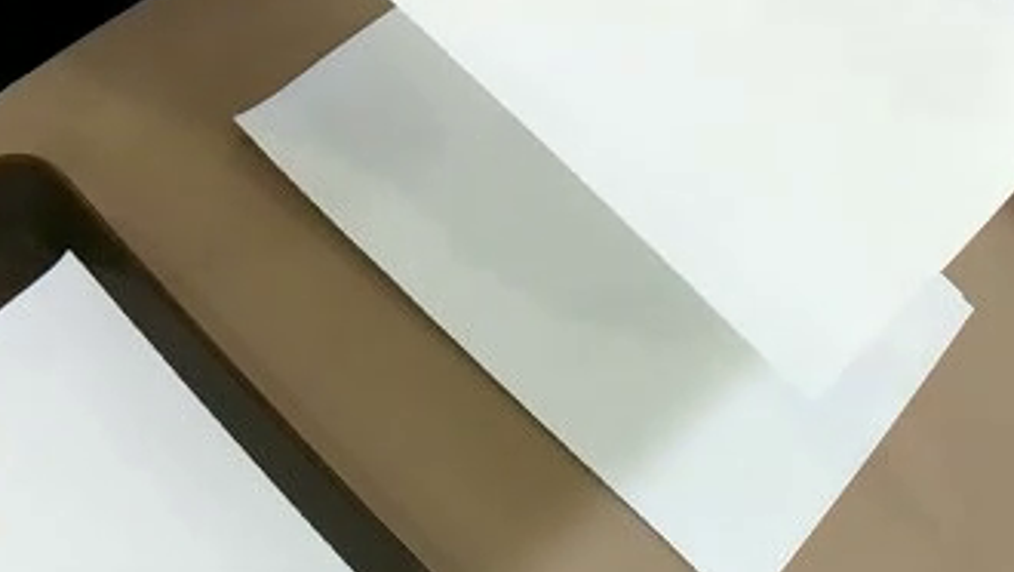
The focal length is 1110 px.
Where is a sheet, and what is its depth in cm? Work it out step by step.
Pixel: (732, 459)
Opposite edges: (393, 15), (861, 465)
Size in the image = √((861 − 393)² + (465 − 15)²) = 649 px
Actual size ≈ 29.8 cm
Distance = focal length × actual size / size in the image = 1110 × 29.8 / 649 = 51.0 cm
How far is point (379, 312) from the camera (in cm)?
44.9
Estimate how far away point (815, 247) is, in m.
0.32
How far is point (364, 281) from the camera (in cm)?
45.3
